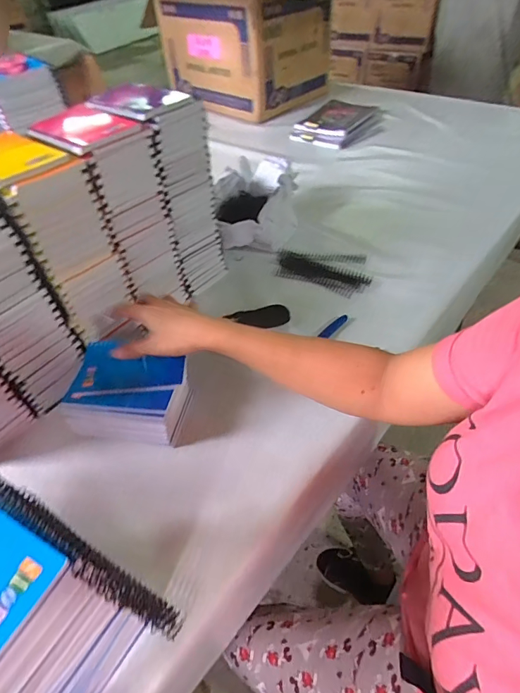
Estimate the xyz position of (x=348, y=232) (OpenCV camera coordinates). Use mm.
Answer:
(169, -219, 772)

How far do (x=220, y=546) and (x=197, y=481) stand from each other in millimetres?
76

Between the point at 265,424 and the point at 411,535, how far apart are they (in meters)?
0.271

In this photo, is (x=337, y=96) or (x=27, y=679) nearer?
(x=27, y=679)

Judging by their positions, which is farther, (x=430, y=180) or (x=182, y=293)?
(x=430, y=180)

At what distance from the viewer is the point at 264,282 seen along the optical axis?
0.693 m

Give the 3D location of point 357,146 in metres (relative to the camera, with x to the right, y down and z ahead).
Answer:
(0.241, -0.494, 0.999)

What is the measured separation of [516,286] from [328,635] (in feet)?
5.997

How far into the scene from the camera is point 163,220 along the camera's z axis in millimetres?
556

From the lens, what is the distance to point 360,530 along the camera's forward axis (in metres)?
0.775

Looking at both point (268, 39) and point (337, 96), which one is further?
point (337, 96)

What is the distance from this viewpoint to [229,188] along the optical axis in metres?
0.781

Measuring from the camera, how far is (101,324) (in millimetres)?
544

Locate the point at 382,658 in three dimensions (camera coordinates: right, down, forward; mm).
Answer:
(140, 355, 459)

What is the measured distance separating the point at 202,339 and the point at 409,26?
7.055ft

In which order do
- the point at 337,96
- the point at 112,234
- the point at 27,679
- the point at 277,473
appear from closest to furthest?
the point at 27,679
the point at 277,473
the point at 112,234
the point at 337,96

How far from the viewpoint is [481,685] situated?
9.42 inches

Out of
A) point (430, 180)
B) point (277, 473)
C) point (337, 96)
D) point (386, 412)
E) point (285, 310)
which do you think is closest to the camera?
point (386, 412)

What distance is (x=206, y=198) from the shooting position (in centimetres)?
61.1

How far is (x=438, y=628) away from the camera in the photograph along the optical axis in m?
0.284

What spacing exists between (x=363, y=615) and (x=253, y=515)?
0.233 meters

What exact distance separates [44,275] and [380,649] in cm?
57.9

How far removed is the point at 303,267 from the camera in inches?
27.50
